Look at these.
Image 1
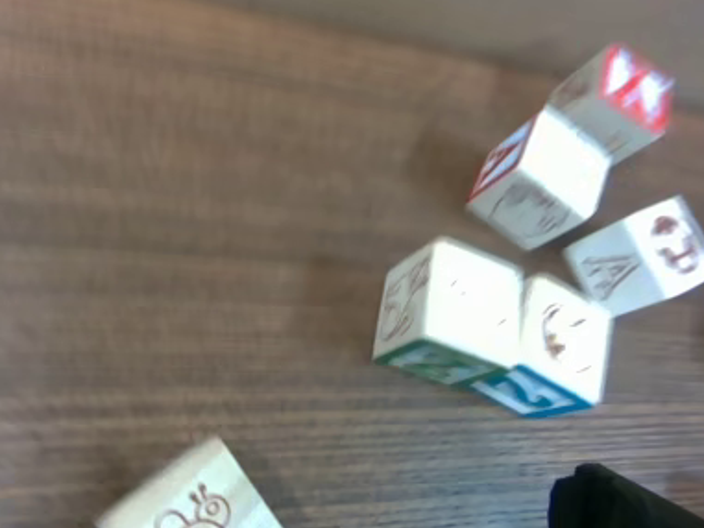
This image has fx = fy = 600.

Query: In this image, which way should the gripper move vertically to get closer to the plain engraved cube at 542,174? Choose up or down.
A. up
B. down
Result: A
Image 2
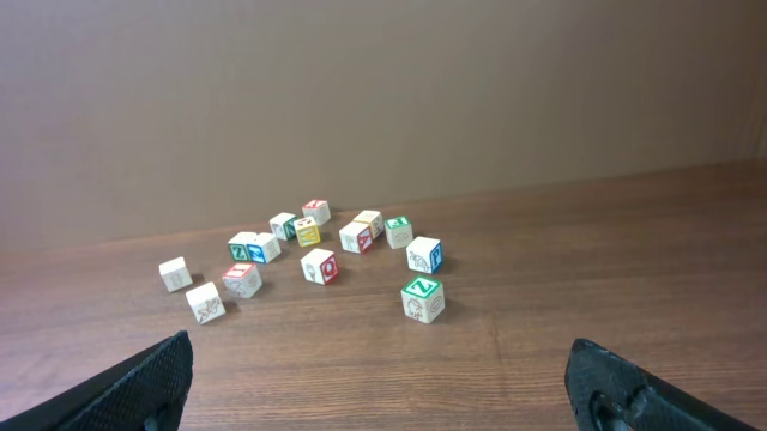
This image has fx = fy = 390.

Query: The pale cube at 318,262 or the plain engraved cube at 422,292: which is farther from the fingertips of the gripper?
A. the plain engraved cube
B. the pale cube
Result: B
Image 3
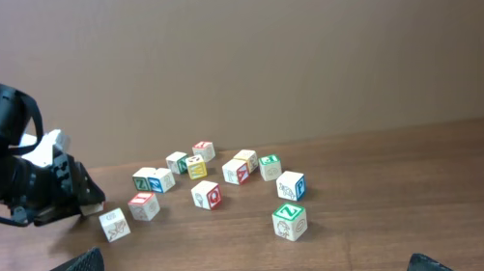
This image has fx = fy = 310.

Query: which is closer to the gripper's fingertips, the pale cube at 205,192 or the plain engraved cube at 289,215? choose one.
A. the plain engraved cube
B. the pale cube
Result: A
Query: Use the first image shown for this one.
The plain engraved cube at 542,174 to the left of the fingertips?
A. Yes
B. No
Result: B
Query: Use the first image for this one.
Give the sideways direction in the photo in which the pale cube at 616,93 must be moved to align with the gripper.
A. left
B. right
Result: A
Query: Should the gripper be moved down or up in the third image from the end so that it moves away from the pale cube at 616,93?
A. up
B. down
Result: B
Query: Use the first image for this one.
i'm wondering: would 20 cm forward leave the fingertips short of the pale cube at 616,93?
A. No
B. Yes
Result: A
